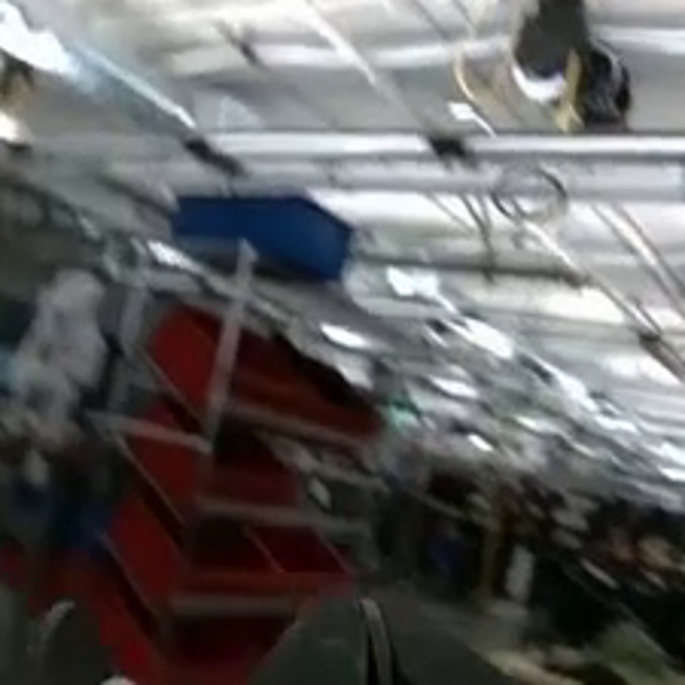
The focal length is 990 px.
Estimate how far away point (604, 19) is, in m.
3.69
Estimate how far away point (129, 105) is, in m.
4.83
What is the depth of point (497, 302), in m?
5.13
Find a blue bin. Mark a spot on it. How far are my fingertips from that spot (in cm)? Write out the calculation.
Where the fingertips would meet: pixel (370, 636), depth ≈ 10.9 cm
Blue bin: pixel (287, 229), depth ≈ 314.3 cm
Forward = object depth - fingertip depth = 314.3 - 10.9 = 303.4 cm
Right of the fingertips ≈ 2.9 cm
Down from the fingertips ≈ -78.1 cm
Distance = √(forward² + right² + down²) = √(303.4² + 2.9² + (-78.1)²) = 313.3 cm
